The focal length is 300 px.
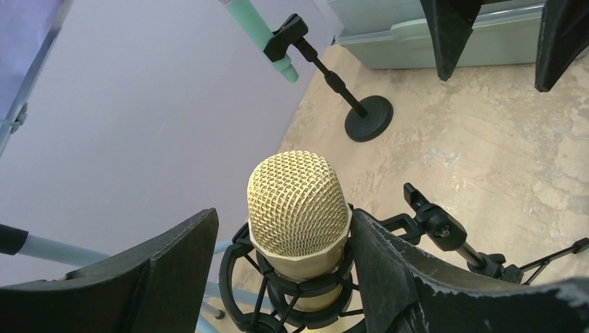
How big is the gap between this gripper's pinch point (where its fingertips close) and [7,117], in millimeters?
194

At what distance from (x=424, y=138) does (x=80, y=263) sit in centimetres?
52.6

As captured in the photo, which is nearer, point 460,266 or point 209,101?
point 460,266

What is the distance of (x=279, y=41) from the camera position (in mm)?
473

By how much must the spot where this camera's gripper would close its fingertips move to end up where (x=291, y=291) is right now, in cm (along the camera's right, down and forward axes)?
(0.4, 3.8, 0.2)

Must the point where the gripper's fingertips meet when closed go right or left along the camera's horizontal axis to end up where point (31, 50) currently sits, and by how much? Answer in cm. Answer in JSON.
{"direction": "left", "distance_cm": 15.9}

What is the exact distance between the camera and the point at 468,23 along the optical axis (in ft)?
0.927

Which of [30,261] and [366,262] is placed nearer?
[366,262]

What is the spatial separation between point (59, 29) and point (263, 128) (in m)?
0.601

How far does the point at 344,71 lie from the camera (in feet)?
2.576

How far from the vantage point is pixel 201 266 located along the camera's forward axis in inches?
4.79

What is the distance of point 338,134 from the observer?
685 millimetres

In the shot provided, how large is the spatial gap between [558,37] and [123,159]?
0.651 m

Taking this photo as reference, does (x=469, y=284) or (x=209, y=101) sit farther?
(x=209, y=101)

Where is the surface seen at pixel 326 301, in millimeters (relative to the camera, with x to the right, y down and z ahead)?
(15, 72, 160)

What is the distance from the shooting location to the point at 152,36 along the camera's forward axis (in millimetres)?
597

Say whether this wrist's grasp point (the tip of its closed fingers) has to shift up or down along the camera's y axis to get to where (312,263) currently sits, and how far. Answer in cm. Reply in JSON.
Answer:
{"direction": "down", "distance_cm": 2.0}

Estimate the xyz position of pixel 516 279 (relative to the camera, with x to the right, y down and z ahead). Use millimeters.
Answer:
(181, 93, 246)

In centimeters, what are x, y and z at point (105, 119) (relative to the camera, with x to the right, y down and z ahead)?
(-36.3, -9.1, 56.1)

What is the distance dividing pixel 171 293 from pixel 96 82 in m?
0.594

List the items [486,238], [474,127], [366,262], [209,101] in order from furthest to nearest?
[209,101] > [474,127] > [486,238] > [366,262]

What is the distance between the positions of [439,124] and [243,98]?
452 millimetres

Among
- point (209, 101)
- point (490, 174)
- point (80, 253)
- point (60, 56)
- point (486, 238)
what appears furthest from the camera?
point (209, 101)

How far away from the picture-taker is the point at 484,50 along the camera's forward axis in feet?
1.548

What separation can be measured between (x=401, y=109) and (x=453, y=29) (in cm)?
32.6

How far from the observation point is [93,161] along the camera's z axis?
0.555m

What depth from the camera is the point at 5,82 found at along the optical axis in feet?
0.613
